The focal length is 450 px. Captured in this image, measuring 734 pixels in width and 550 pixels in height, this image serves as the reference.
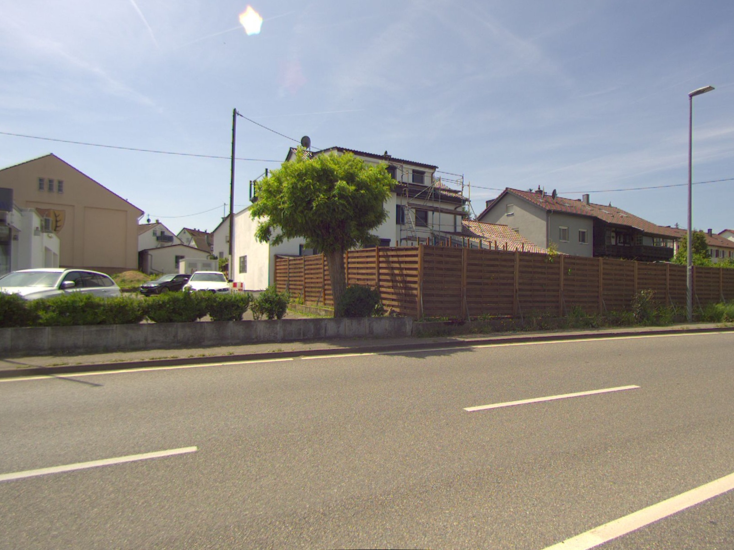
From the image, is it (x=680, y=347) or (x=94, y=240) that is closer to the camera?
(x=680, y=347)

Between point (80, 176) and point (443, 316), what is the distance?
4878 centimetres

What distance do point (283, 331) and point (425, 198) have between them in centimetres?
2284

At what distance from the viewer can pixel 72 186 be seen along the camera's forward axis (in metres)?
47.0

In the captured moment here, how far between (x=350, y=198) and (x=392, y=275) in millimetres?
2866

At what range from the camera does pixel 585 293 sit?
46.4 ft

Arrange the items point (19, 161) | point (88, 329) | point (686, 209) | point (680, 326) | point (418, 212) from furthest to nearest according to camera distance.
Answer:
point (19, 161), point (418, 212), point (686, 209), point (680, 326), point (88, 329)

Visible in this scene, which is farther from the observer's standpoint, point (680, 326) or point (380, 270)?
point (680, 326)

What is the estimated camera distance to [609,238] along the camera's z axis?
44.2 metres

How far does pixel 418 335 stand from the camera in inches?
401

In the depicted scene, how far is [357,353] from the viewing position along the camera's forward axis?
334 inches

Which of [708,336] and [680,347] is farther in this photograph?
[708,336]

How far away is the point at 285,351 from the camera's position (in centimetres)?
841

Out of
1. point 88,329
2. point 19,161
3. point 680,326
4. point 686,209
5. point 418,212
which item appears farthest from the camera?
point 19,161

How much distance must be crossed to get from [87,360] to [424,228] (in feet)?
83.9

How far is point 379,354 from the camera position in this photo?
850 centimetres

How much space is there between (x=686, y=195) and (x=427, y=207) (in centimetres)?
1590

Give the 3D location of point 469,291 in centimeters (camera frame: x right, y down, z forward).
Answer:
(276, 43, 1195)

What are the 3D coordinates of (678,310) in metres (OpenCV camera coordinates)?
(11.33, 1.25, 15.97)

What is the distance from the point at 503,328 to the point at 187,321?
7.66 m

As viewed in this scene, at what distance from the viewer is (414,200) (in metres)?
30.6

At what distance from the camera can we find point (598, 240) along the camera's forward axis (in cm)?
4172

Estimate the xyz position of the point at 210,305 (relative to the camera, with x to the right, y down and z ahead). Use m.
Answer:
(-3.23, 0.62, 9.48)
